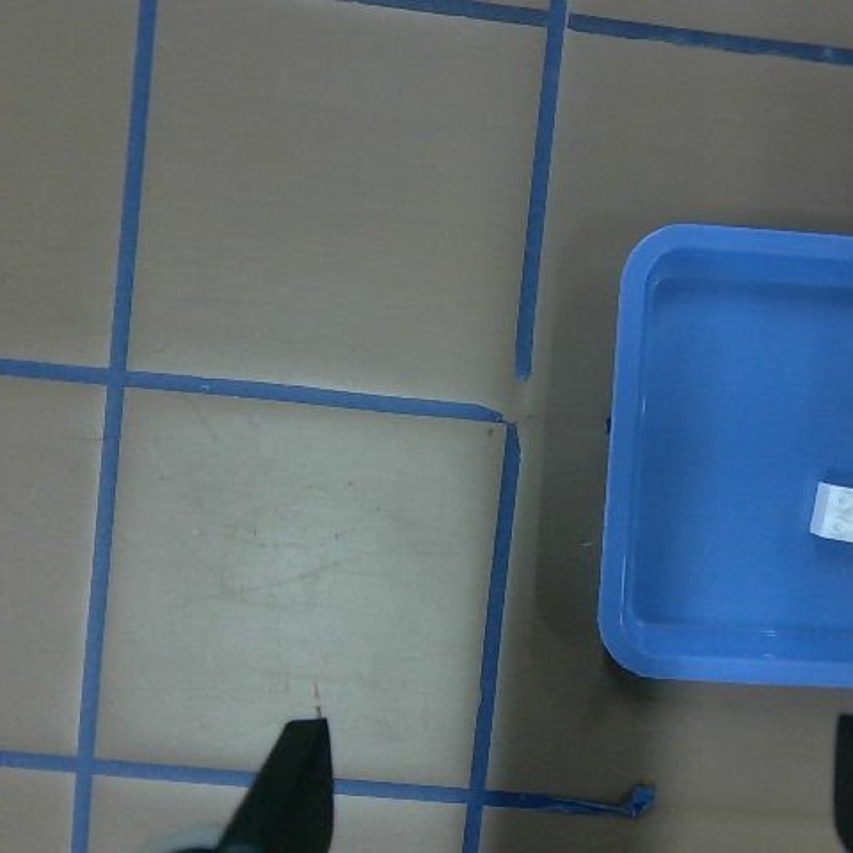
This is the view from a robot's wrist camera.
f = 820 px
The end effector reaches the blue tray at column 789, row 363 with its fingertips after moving 15.2 centimetres right, 6.1 centimetres up and 35.7 centimetres forward.
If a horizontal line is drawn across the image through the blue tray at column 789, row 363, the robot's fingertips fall below it.
